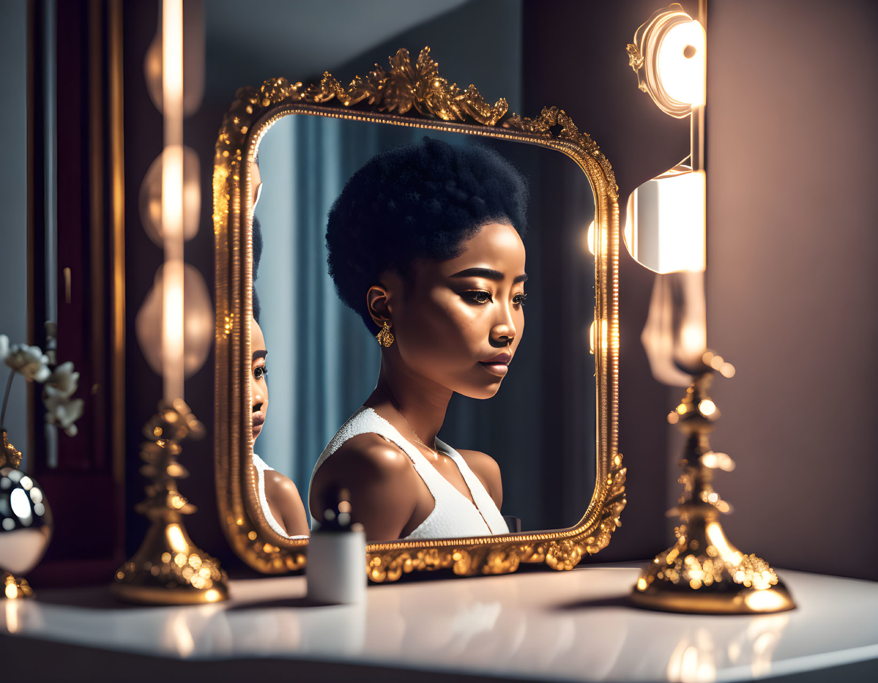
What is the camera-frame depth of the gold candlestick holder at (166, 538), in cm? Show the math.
Edge pixels: (162, 400), (184, 604)
True size across the view ≈ 22.7 cm
Apparent size = √((184 − 162)² + (604 − 400)²) = 205 px
Focal length ≈ 880 px
Depth = focal length × true size ÷ apparent size = 880 × 22.7 ÷ 205 = 97.4 cm
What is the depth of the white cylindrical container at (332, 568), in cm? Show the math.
Edge pixels: (355, 523), (355, 603)
True size across the view ≈ 8.8 cm
Apparent size = 603 − 523 = 80 px
Depth = focal length × true size ÷ apparent size = 880 × 8.8 ÷ 80 = 96.8 cm
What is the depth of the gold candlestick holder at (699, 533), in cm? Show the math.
Edge pixels: (694, 375), (780, 611)
True size across the view ≈ 29.3 cm
Apparent size = √((780 − 694)² + (611 − 375)²) = 251 px
Depth = focal length × true size ÷ apparent size = 880 × 29.3 ÷ 251 = 102.7 cm
